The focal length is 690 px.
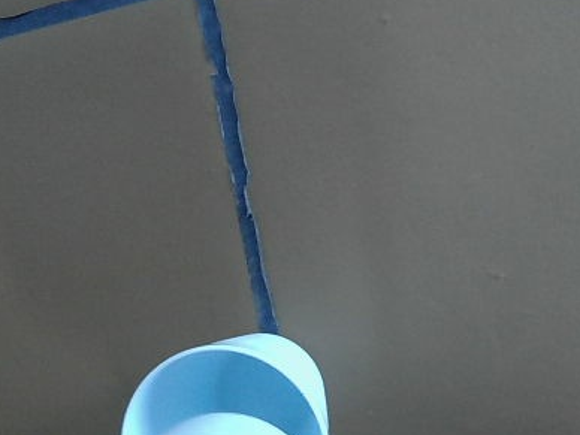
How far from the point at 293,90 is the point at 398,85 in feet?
0.158

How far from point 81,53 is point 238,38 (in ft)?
0.257

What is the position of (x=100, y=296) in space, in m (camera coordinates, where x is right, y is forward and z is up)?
(-0.094, 0.339, -0.039)

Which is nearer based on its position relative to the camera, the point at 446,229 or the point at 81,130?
the point at 446,229

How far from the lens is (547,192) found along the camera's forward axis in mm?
309

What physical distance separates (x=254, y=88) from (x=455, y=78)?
0.300 ft

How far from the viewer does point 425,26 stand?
31.5 cm

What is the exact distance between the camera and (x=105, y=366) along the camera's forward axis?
34.0 centimetres

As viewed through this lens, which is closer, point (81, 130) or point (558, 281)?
point (558, 281)

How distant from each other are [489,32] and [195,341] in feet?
0.647

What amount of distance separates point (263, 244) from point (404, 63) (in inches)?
4.14

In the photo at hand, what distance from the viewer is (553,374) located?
310mm

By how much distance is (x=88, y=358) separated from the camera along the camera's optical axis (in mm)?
341

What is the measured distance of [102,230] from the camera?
1.111ft

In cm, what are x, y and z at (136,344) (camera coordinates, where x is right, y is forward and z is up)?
(-7.5, 33.7, -6.3)

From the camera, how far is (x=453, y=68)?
0.314 metres

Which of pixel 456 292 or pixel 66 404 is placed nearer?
pixel 456 292

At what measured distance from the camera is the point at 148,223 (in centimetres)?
33.5

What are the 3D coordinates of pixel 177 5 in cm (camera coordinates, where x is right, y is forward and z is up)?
(-5.4, 33.1, 10.1)

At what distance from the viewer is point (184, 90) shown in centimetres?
33.1

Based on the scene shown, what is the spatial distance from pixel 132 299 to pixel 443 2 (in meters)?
0.201
